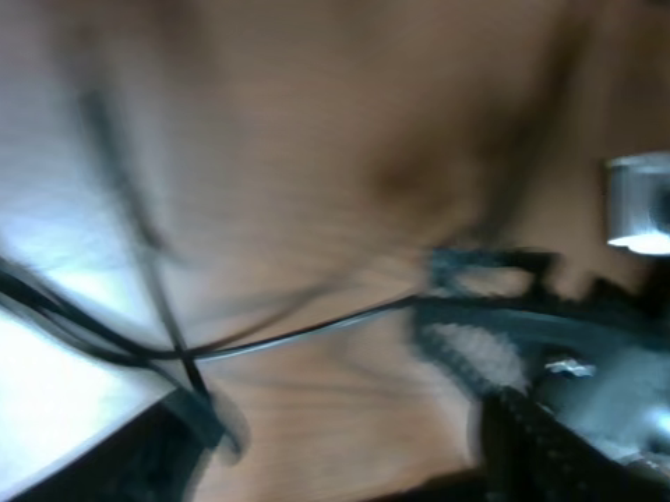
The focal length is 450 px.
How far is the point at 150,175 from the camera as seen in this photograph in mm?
180

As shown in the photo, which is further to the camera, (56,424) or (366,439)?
(366,439)

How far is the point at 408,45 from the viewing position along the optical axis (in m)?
0.207

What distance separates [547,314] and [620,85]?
21.7cm

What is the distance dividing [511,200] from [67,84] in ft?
0.815

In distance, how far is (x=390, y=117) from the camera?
0.220 meters

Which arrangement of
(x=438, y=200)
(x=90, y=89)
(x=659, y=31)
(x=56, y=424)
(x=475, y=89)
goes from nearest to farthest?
(x=90, y=89) → (x=56, y=424) → (x=475, y=89) → (x=438, y=200) → (x=659, y=31)

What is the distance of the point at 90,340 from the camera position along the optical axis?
200 mm

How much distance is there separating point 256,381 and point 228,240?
93mm

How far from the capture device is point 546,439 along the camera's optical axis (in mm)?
70

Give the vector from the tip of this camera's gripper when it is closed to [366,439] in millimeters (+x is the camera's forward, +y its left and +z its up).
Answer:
(241, -22, -107)

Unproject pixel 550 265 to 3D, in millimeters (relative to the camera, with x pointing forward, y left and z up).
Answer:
(263, -127, -9)

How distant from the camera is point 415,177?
0.245 meters

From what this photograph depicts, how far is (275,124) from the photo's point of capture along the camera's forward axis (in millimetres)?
195

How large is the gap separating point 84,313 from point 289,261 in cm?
9.4

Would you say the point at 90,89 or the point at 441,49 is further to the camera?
the point at 441,49

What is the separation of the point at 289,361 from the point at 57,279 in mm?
128

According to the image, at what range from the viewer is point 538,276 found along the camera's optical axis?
0.260 metres

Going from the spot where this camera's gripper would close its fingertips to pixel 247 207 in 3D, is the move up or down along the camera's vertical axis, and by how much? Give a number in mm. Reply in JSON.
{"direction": "up", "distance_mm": 54}

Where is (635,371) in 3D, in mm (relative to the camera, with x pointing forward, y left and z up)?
(159, -108, -43)

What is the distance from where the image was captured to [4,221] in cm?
16.4

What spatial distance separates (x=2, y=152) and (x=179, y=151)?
5.8cm

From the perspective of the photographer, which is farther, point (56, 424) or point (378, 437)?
point (378, 437)

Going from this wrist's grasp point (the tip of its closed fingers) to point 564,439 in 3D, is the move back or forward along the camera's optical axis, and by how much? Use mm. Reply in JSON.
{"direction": "back", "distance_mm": 27}

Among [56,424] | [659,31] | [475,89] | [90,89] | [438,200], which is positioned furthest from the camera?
[659,31]

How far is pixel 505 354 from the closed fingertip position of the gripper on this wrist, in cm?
10.1

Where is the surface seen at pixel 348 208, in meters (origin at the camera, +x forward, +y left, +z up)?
(0.233, -0.007, 0.022)
